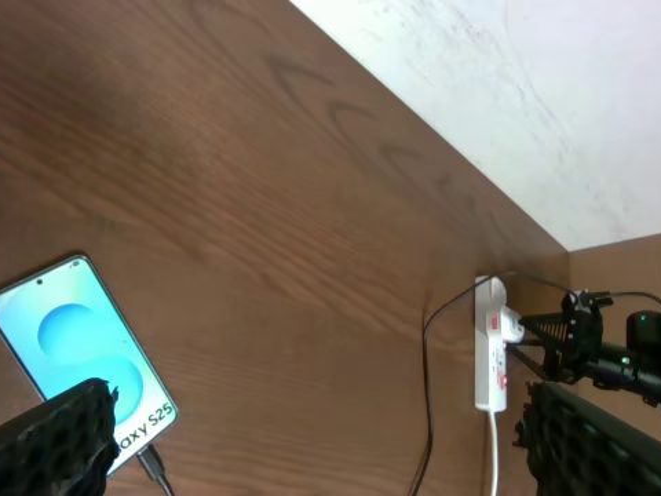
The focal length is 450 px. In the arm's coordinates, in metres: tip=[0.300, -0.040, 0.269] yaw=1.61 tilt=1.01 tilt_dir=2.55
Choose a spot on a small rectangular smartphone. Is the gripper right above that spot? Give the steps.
Small rectangular smartphone: at (55, 316)
Going straight down, the gripper lands at: (20, 389)
Offset right in the picture ≈ 0.011 m
Offset up in the picture ≈ 0.049 m
Picture right, in the arm's axes = (cos(yaw), sin(yaw)) = (cos(1.61), sin(1.61)) = (-0.039, 0.999)
Picture up, in the arm's axes = (-sin(yaw), cos(yaw)) = (-0.999, -0.039)
Move = offset right × picture right + offset up × picture up = 0.011 × (-0.039, 0.999) + 0.049 × (-0.999, -0.039) = (-0.049, 0.009) m
Goal = tip + move = (0.300, -0.040) + (-0.049, 0.009) = (0.251, -0.031) m
Length of the move = √((-0.049)² + 0.009²) = 0.050 m
Lined up (within 0.02 m)? 0.050 ≥ 0.02, so no
